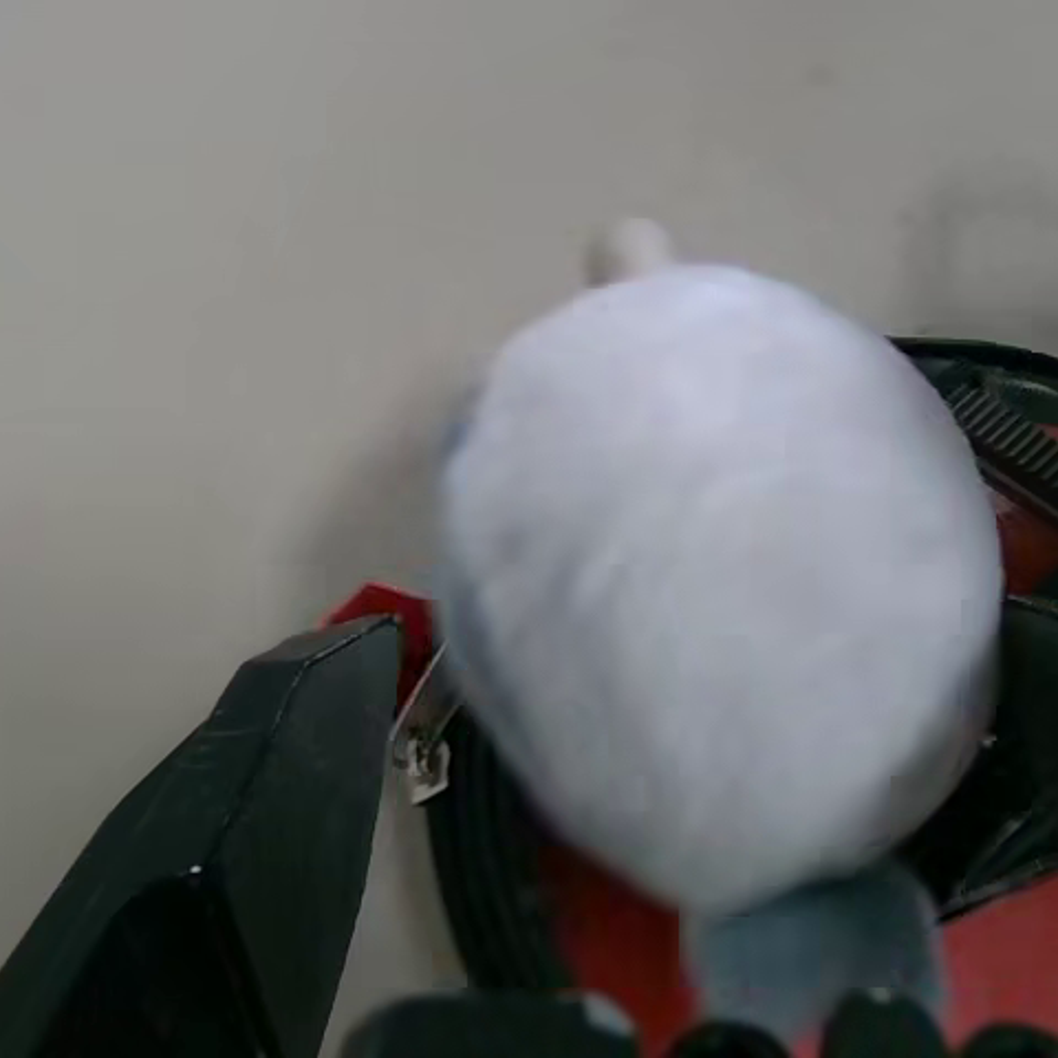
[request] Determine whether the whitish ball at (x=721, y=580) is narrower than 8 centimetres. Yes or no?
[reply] Yes.
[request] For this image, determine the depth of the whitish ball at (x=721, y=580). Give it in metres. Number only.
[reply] 0.084
